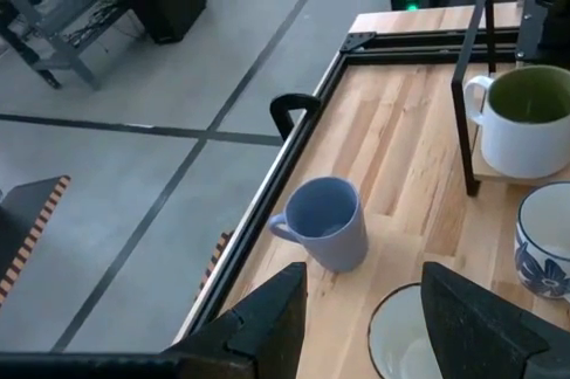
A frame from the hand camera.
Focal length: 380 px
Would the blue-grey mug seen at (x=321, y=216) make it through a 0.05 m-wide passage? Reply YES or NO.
NO
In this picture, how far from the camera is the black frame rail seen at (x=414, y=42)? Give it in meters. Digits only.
0.716
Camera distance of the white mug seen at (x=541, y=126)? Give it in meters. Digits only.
0.367
